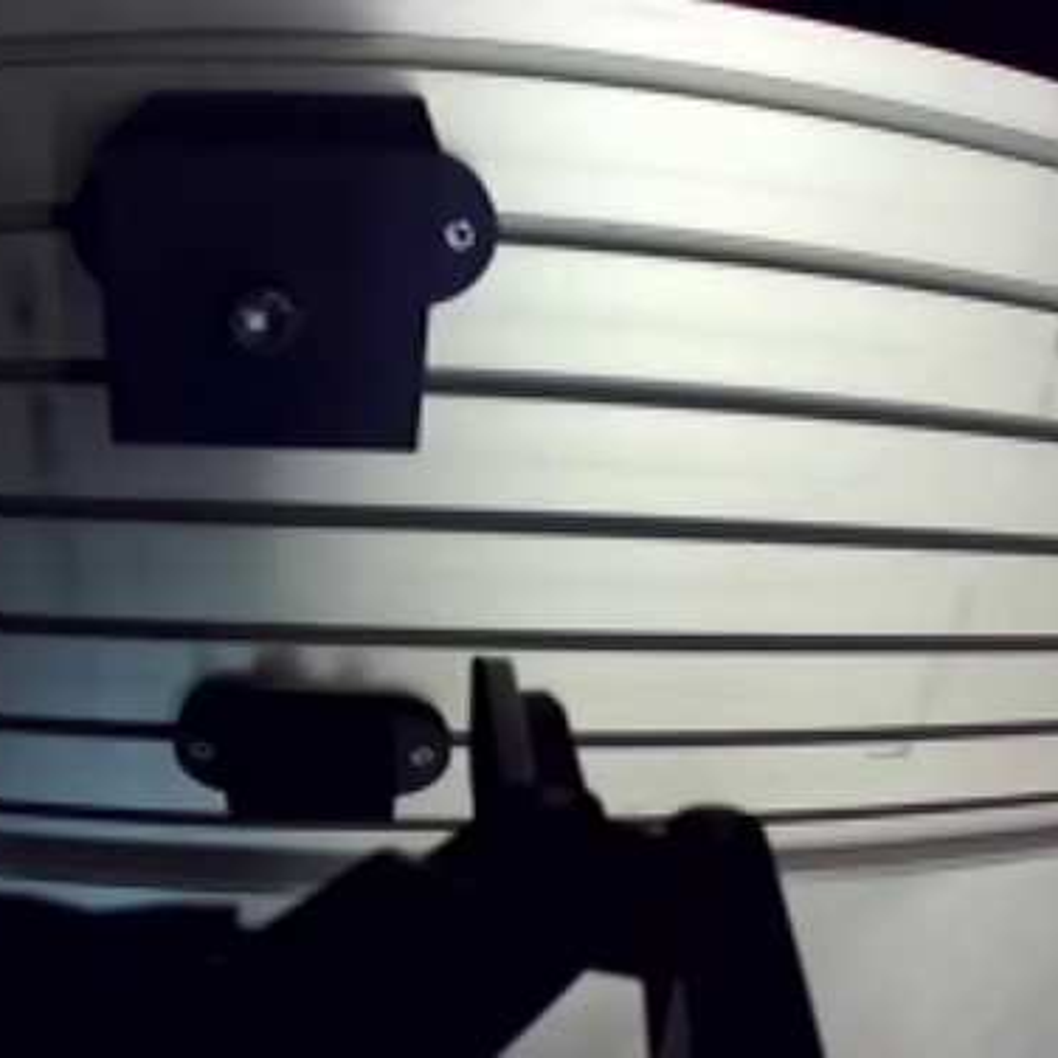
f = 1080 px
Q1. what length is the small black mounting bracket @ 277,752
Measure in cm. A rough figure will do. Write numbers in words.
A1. ten centimetres

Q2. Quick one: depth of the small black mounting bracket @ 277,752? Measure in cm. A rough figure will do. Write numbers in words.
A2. thirty-nine centimetres

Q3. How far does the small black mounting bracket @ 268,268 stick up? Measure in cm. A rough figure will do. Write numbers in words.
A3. eight centimetres

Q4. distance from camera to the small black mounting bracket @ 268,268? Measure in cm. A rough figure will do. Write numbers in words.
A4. twenty-three centimetres

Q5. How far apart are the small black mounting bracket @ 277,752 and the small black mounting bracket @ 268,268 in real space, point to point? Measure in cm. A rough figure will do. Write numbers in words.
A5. twenty-one centimetres

